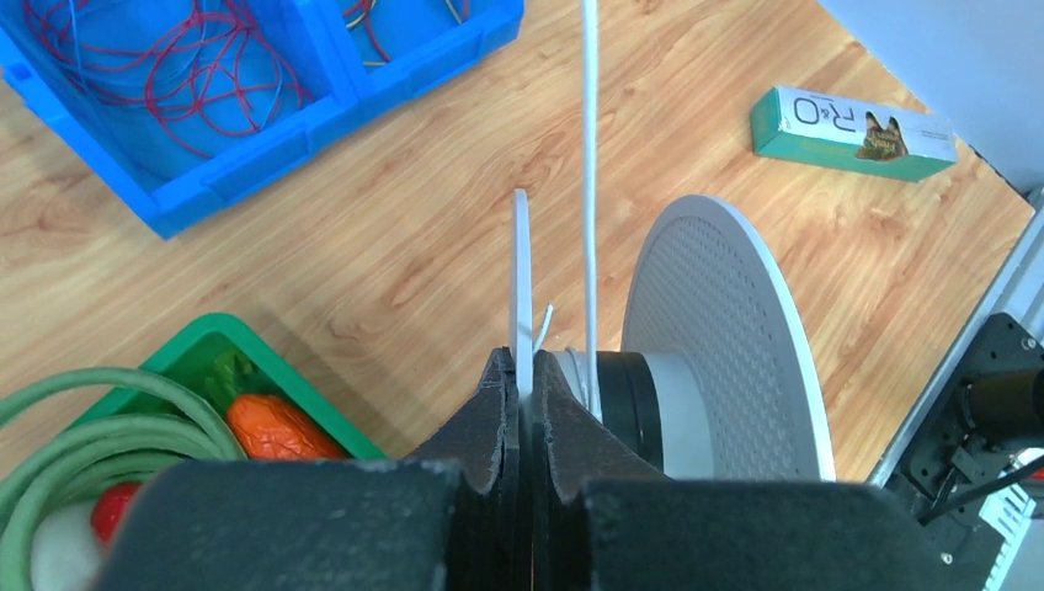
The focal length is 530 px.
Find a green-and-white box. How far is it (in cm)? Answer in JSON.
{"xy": [814, 128], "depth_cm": 46.0}
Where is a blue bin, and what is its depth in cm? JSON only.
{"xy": [175, 181], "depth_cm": 32.0}
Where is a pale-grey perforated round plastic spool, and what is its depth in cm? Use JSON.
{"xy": [712, 310], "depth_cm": 16.5}
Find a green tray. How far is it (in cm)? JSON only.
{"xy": [216, 337], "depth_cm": 30.4}
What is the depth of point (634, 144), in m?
0.466
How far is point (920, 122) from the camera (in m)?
0.493
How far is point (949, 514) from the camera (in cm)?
42.1
